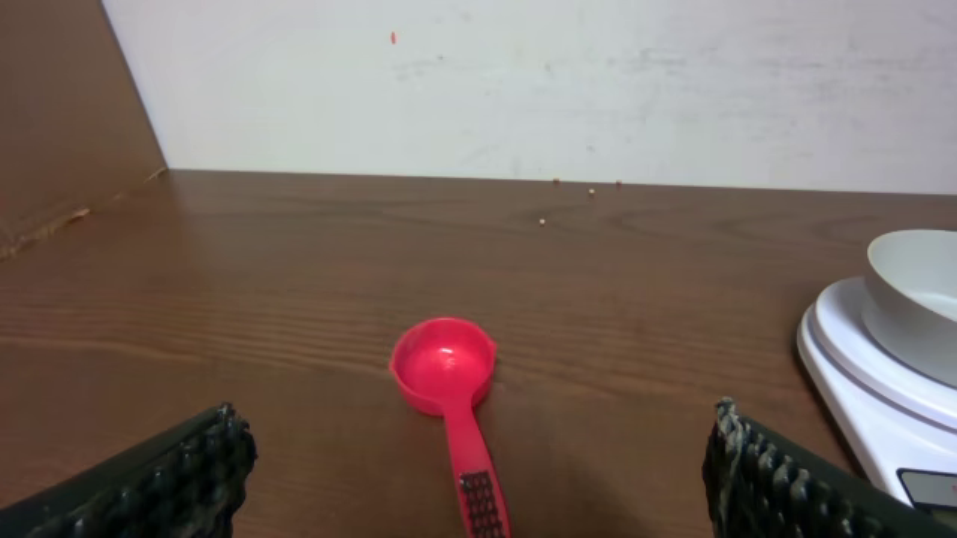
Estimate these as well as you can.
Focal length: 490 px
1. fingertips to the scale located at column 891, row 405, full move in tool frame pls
23.2 centimeters to the right, 11.7 centimeters down, 14.0 centimeters forward.
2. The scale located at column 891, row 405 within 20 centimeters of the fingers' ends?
No.
